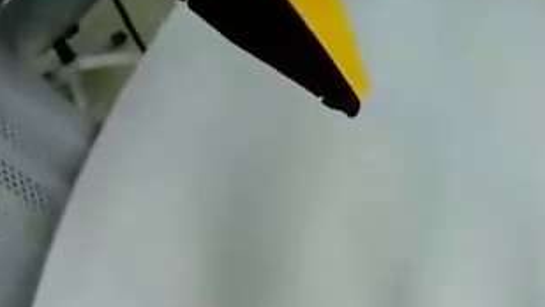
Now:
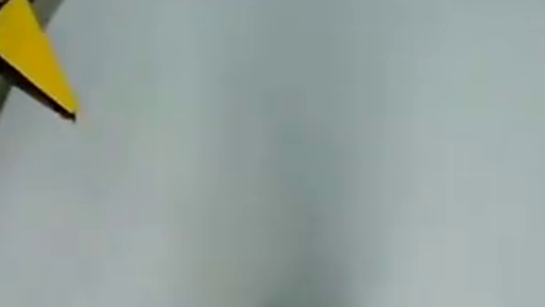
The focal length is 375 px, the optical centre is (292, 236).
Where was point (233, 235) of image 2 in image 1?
out of view
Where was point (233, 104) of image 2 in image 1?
[441, 157]
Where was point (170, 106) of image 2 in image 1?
[368, 146]
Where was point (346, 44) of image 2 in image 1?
[528, 109]
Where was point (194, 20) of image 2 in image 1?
[371, 49]
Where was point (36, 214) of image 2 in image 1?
[182, 255]
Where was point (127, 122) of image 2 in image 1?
[315, 156]
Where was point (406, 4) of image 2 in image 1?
out of view
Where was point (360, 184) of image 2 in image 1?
out of view
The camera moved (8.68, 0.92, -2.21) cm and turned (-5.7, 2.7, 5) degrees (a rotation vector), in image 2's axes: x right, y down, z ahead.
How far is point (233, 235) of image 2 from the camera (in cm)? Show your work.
In image 1: out of view, so can't triangulate
Depth: about 16.1 cm
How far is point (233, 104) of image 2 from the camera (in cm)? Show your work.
In image 1: (441, 157)
Lens distortion: too large to triangulate
Depth: about 18.0 cm
